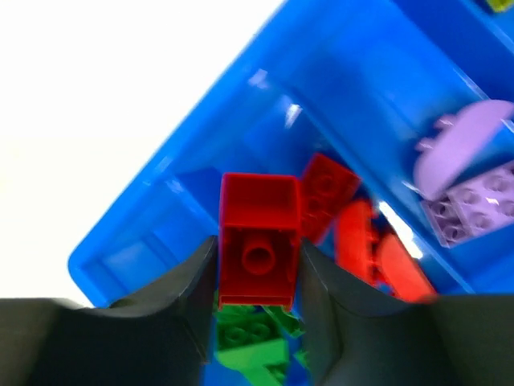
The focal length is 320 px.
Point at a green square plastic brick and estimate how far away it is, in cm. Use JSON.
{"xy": [250, 342], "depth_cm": 21.7}
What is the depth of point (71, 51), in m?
0.266
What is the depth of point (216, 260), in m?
0.132
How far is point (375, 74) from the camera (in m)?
0.204
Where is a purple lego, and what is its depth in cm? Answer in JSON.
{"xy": [475, 208], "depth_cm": 18.3}
